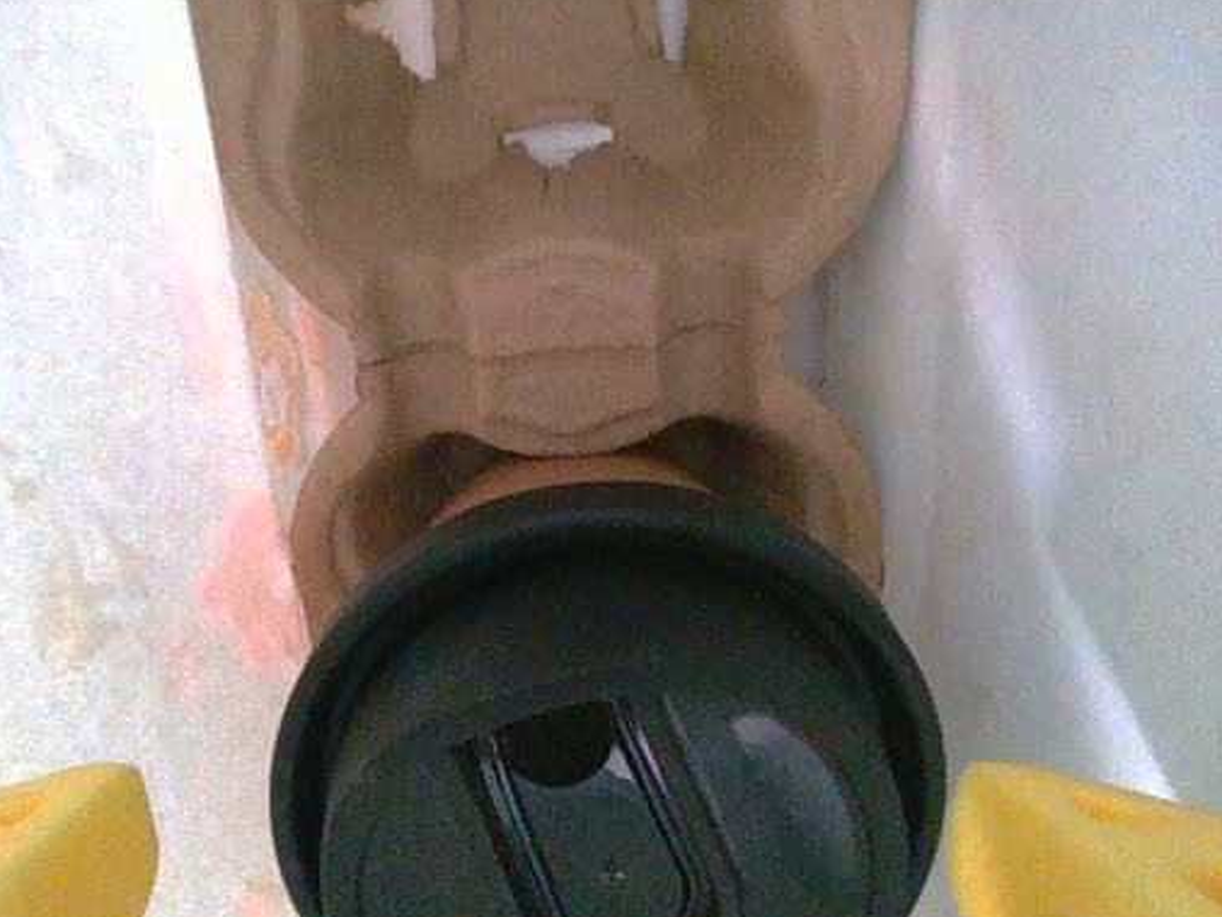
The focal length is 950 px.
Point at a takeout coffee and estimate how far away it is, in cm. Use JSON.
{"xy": [606, 802], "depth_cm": 10.3}
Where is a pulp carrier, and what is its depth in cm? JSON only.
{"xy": [545, 233], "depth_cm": 14.9}
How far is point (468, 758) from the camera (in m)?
0.10
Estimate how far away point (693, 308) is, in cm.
15.3
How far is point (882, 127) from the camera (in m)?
0.14
